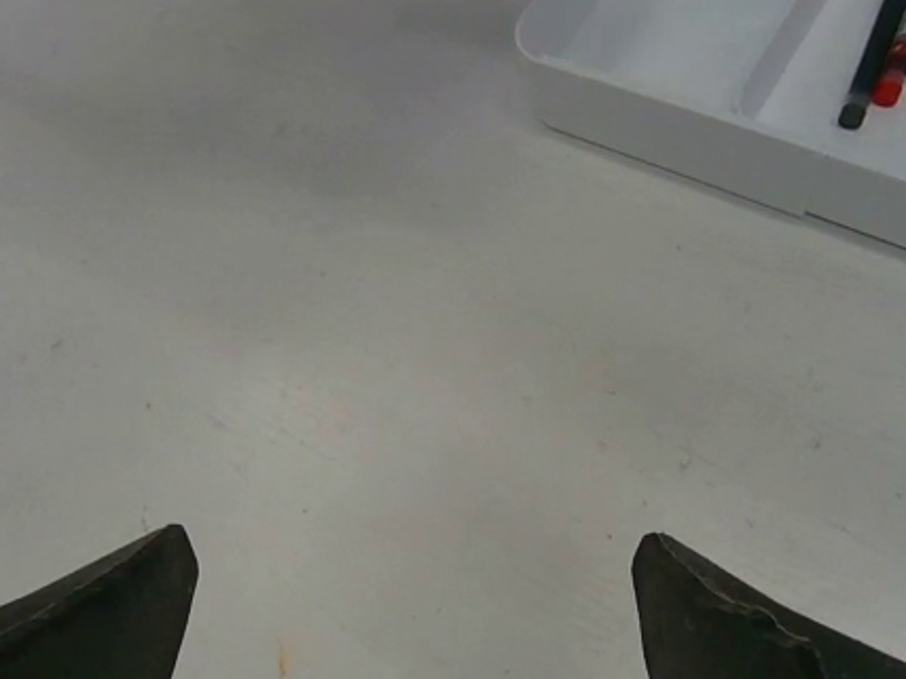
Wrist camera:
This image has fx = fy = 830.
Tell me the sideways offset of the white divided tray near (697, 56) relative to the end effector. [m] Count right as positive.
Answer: 0.114
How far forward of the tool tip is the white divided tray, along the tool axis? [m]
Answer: 0.283
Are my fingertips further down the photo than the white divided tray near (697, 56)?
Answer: yes
